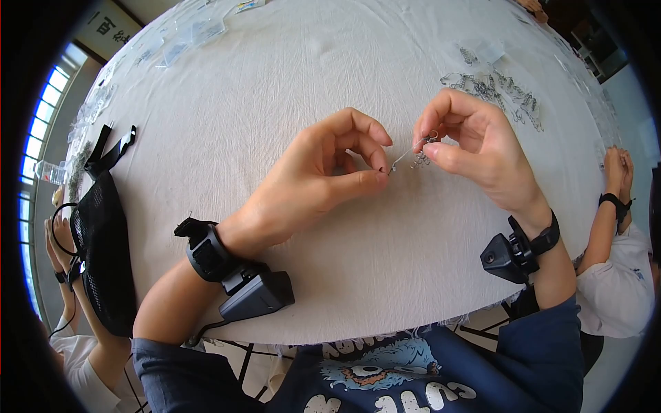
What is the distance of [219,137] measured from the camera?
0.647 ft

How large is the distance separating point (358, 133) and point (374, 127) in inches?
0.68

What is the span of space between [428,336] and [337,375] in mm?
152

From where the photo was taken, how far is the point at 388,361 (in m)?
0.272

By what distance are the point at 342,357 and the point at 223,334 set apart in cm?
21.5

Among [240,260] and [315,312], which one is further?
[315,312]

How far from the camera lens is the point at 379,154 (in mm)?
159

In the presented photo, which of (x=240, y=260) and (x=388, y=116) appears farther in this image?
(x=388, y=116)

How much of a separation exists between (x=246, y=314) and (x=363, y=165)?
162mm

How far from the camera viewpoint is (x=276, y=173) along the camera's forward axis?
0.132 metres

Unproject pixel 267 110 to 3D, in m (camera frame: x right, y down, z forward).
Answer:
(-0.083, -0.114, 0.200)

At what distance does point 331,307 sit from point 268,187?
0.120 meters

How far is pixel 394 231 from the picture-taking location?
0.188m

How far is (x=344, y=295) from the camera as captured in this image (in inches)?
7.17

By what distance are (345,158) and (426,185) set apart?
0.271 feet

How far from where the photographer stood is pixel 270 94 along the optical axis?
0.666 feet

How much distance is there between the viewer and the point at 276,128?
0.649ft

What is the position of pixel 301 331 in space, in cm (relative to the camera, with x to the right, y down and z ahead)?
(-4.1, 11.1, 17.8)

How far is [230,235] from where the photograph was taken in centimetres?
13.0

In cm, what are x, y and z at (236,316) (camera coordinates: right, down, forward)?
(-9.0, 8.5, 14.5)
